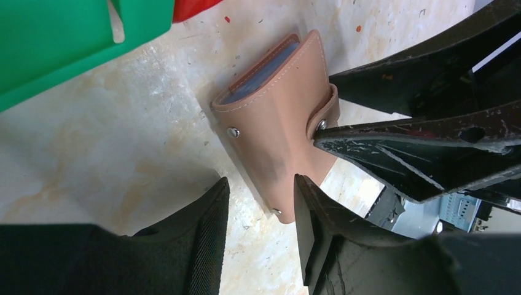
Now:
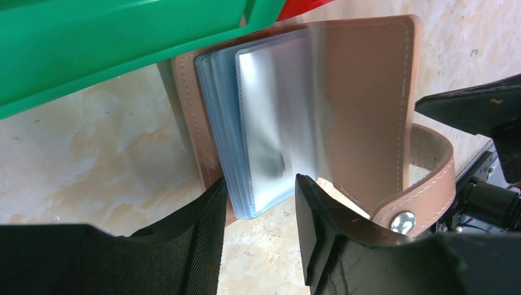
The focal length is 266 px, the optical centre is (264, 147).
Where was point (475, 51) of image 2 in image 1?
[423, 11]
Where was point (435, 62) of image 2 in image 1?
[385, 30]
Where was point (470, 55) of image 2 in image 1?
[418, 15]
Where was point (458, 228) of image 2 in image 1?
hidden
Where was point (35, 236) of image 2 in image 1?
on the gripper
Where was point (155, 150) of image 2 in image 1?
[49, 212]
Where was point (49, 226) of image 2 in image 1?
on the gripper
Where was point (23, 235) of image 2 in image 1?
on the gripper
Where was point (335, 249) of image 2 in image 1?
on the gripper
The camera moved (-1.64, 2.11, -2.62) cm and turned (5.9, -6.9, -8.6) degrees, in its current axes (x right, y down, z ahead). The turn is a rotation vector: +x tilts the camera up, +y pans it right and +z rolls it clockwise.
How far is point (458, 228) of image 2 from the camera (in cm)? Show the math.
Match in image 1: hidden, so can't triangulate
Depth: about 45.3 cm
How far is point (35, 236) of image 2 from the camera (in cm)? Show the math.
Match in image 1: it moves with the camera, so can't triangulate
Depth: about 3.3 cm
